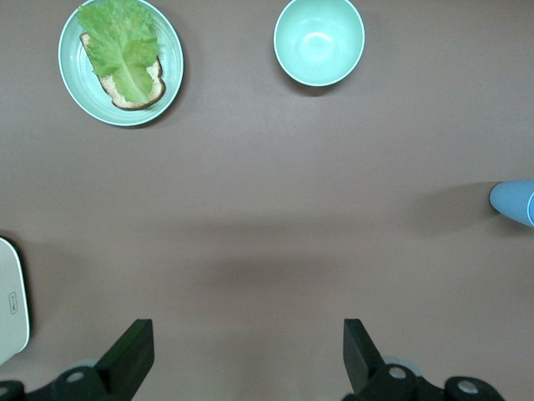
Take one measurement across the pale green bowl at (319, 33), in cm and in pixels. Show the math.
Physical size ≈ 13.6 cm
Edge pixels: (274, 43), (364, 43)
Size in the image = 364 - 274 = 90 px
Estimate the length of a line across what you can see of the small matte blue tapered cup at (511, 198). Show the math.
Physical size ≈ 6.3 cm
Edge pixels: (511, 180), (511, 218)
Size in the image = 218 - 180 = 38 px
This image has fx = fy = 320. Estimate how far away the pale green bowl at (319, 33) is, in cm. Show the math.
Depth = focal length · physical size / size in the image = 320 · 13.6 / 90 = 48.4 cm
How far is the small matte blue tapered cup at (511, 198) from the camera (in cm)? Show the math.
Depth = focal length · physical size / size in the image = 320 · 6.3 / 38 = 53.1 cm
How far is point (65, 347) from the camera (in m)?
0.63
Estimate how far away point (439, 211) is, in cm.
57.7
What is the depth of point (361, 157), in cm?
56.2
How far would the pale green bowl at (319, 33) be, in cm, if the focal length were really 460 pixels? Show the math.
Depth = focal length · physical size / size in the image = 460 · 13.6 / 90 = 69.5 cm
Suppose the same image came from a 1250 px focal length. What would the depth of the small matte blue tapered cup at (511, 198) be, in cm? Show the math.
Depth = focal length · physical size / size in the image = 1250 · 6.3 / 38 = 207.2 cm
